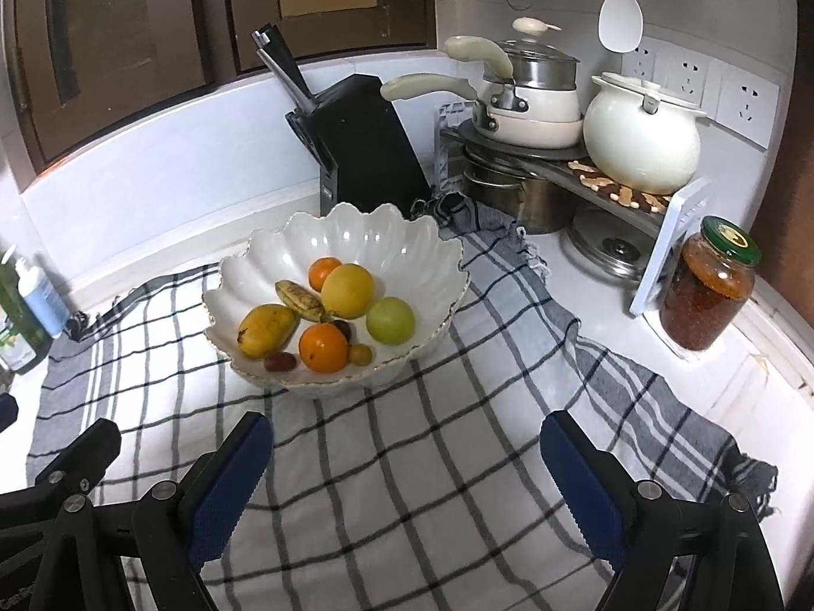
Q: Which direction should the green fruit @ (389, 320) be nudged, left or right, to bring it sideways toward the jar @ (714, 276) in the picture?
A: right
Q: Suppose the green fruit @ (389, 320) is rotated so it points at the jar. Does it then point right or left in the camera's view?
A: right
